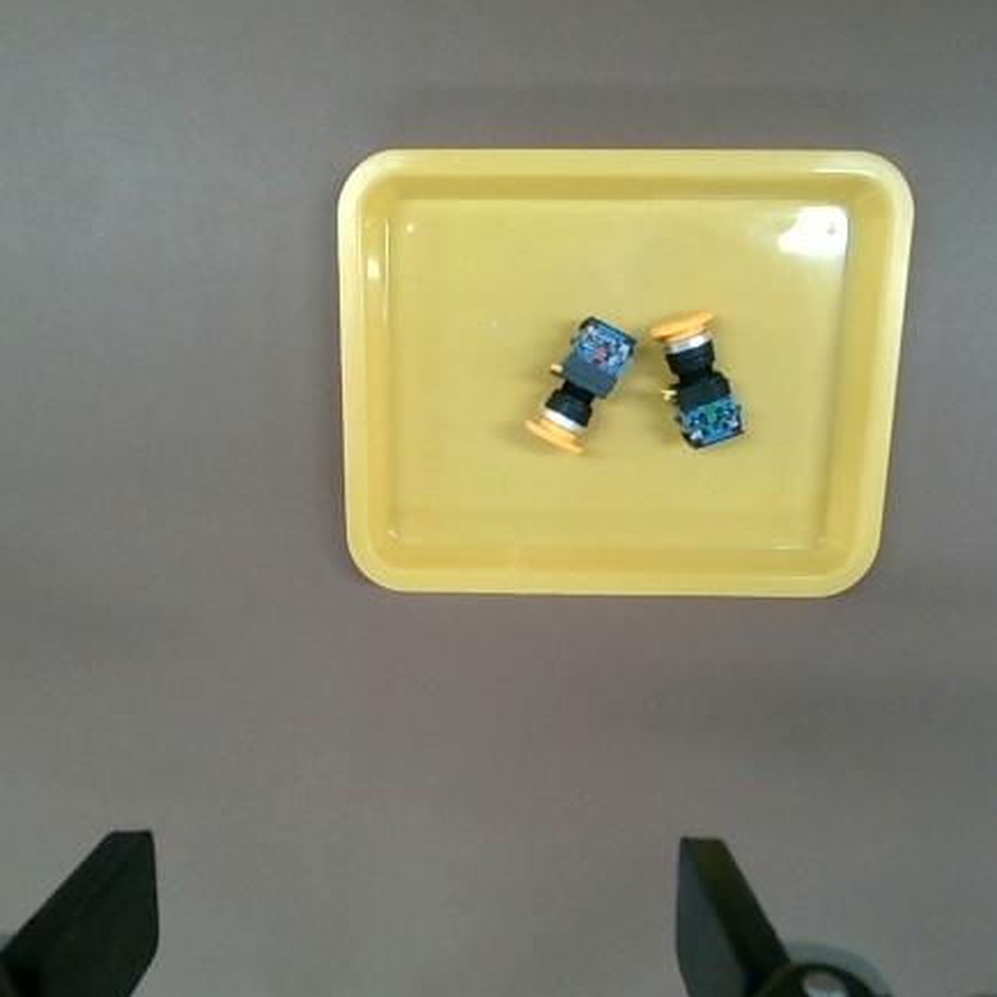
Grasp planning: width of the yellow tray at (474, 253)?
The yellow tray at (474, 253): about 33.2 centimetres.
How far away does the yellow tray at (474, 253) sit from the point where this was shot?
About 54.9 centimetres.
